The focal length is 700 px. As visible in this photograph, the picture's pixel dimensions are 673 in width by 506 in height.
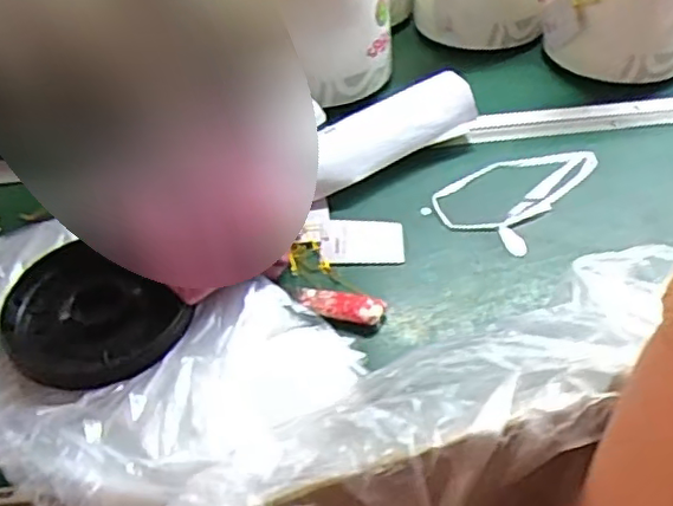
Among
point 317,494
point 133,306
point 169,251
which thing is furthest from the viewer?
point 169,251

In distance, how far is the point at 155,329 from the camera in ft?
1.699

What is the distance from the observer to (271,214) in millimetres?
622

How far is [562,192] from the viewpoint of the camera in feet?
2.089

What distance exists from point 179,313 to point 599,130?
1.497ft

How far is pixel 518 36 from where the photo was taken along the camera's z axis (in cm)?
81.9

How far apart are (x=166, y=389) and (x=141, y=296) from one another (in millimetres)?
83

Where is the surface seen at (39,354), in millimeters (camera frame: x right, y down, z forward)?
(-217, 74, 508)

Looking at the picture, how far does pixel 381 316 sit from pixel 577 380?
18.6 centimetres

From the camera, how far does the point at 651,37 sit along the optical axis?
2.516 ft

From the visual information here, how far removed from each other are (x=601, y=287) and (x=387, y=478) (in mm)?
180

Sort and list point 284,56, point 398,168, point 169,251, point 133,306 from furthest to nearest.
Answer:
1. point 284,56
2. point 398,168
3. point 169,251
4. point 133,306

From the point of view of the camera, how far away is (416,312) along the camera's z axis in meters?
0.541

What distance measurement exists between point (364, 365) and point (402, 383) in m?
0.091

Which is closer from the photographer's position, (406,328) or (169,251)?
(406,328)

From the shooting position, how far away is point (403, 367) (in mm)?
410

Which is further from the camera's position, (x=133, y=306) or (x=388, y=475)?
(x=133, y=306)

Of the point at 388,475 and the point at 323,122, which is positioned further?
the point at 323,122

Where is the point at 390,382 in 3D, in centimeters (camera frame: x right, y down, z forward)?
(3.2, 7.6, 40.8)

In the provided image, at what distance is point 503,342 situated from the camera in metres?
0.401

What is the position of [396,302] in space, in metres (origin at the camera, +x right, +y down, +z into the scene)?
(0.047, 0.039, 0.549)

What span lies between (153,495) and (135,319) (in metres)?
0.143

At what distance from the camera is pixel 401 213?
62.7 centimetres
